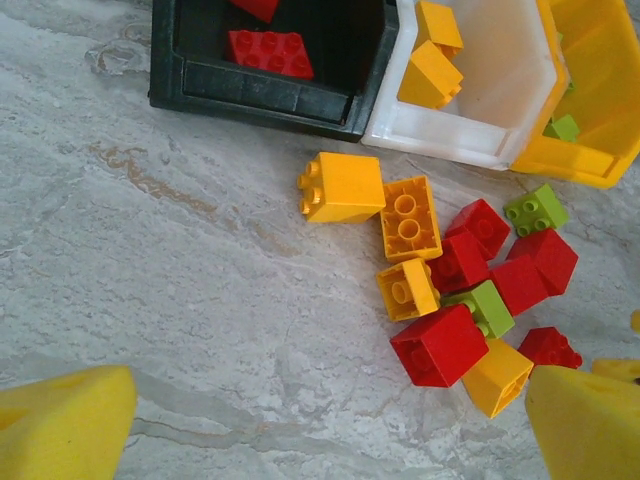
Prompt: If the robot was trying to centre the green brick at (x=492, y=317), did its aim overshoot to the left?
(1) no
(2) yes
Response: (2) yes

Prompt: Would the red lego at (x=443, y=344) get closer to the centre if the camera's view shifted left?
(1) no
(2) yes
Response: (1) no

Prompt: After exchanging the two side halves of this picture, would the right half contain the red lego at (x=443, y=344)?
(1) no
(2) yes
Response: (1) no

